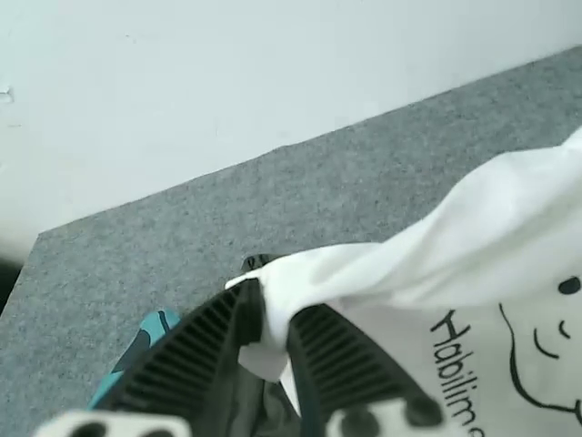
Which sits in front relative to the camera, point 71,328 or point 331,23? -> point 331,23
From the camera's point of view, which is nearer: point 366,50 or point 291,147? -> Point 366,50, I think.
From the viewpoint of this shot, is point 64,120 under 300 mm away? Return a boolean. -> false
